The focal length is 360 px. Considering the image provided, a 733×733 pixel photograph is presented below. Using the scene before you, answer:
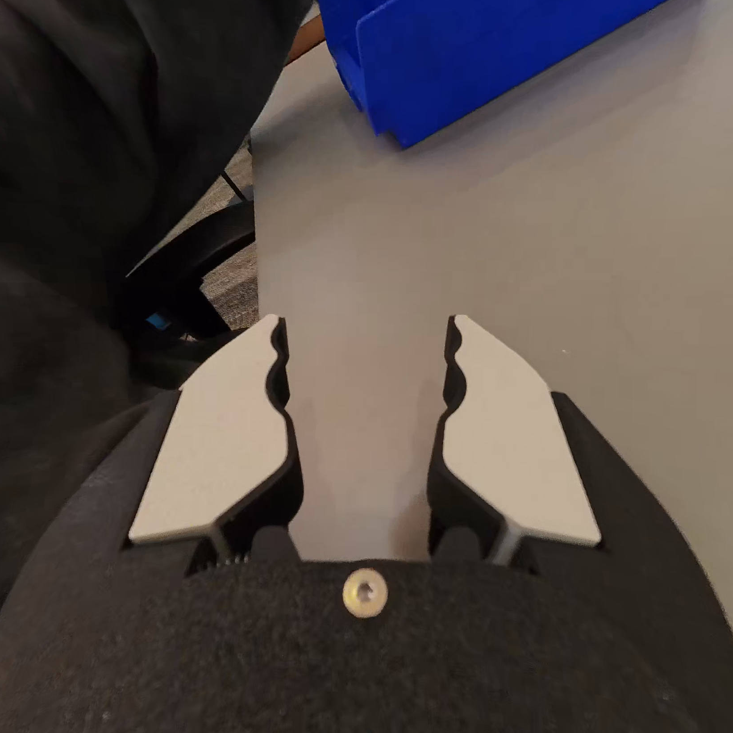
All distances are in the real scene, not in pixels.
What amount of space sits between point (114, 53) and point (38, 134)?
8.9 centimetres

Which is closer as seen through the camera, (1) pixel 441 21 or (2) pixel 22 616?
(2) pixel 22 616

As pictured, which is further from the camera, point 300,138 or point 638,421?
point 300,138

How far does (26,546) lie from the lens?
21.4 cm

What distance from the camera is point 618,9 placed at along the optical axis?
0.859 ft

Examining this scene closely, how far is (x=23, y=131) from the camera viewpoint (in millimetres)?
262

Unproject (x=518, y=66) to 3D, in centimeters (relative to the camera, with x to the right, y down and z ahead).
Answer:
(12.4, -24.7, 27.9)

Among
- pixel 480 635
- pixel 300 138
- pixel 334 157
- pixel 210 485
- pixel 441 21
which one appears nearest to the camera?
pixel 480 635

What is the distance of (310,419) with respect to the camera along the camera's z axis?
0.721 ft

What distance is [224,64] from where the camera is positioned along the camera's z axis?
1.035 feet

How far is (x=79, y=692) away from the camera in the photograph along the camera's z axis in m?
0.043

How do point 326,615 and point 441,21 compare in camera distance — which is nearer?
point 326,615

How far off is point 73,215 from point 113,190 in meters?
0.041

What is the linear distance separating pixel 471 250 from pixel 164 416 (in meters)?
0.206

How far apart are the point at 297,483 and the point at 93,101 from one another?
38.9cm

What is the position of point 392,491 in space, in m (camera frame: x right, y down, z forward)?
(0.012, 0.060, 0.179)

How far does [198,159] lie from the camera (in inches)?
14.50

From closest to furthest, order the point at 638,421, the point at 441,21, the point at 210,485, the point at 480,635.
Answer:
1. the point at 480,635
2. the point at 210,485
3. the point at 638,421
4. the point at 441,21

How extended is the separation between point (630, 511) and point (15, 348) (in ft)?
1.141

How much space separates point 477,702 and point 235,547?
4.4cm

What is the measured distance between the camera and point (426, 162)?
0.965 ft

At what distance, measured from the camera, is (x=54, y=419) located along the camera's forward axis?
10.23 inches

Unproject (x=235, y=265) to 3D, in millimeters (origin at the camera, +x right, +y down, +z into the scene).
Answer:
(-639, -494, 1729)
